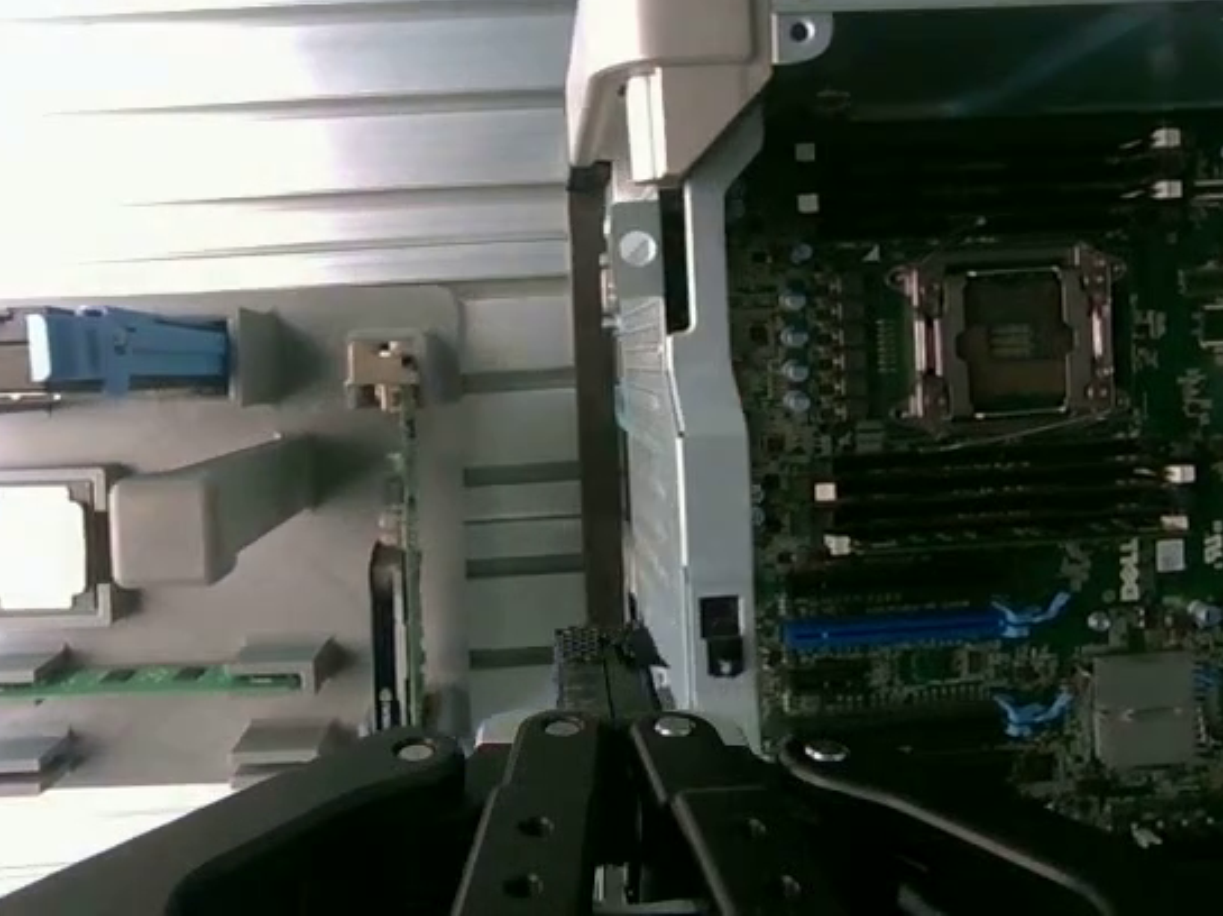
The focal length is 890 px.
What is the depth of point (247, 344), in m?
0.34
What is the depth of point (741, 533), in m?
0.21
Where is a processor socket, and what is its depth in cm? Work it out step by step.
Position in the image: (1008, 326)
Endpoints: (911, 340), (1111, 332)
Size in pixels = sqrt((1111 - 911)**2 + (340 - 332)**2) = 200 px
Physical size ~ 8.5 cm
Depth = focal length * physical size / size in pixels = 890 * 8.5 / 200 = 37.8 cm
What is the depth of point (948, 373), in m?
0.36
